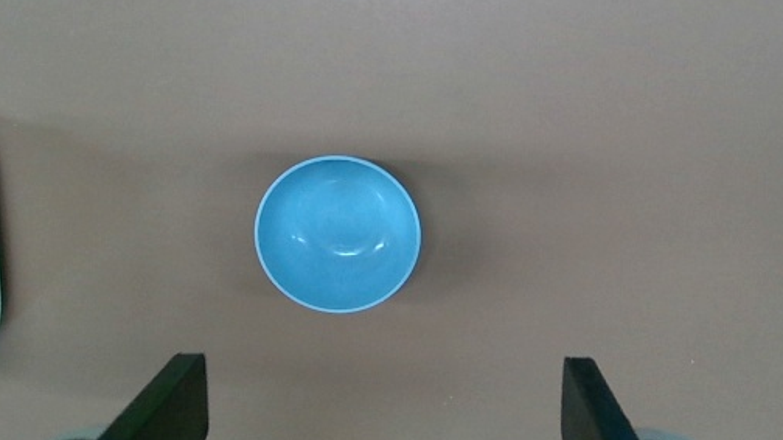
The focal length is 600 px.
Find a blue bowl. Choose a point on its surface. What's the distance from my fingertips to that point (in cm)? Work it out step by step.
Where the fingertips would meet: at (388, 369), depth ≈ 16.4 cm
Blue bowl: at (336, 232), depth ≈ 53.3 cm
Ahead = object depth - fingertip depth = 53.3 - 16.4 = 36.9 cm
Right of the fingertips ≈ -6.9 cm
Down from the fingertips ≈ 1.8 cm
Distance = √(ahead² + right² + down²) = √(36.9² + (-6.9)² + 1.8²) = 37.6 cm
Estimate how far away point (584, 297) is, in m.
0.563
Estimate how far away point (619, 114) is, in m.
0.531
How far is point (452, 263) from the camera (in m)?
0.553
